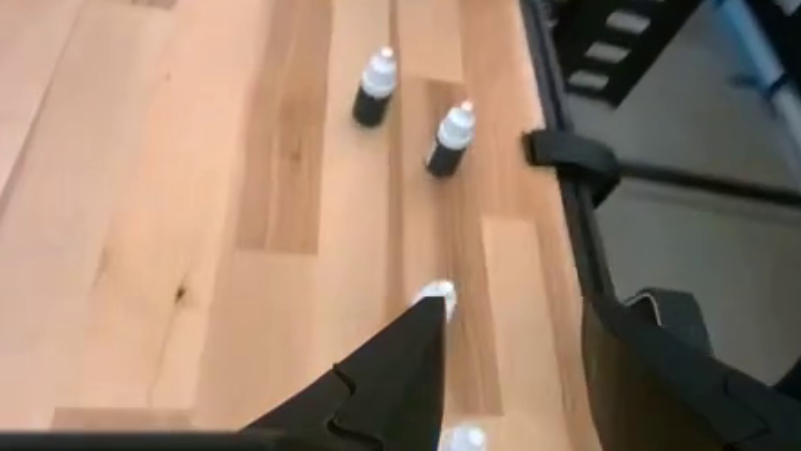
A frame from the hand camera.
Query: Follow the gripper's pointing line: does it get within 1 cm of the loose bottles at (453, 139)? (yes/no)
Result: No.
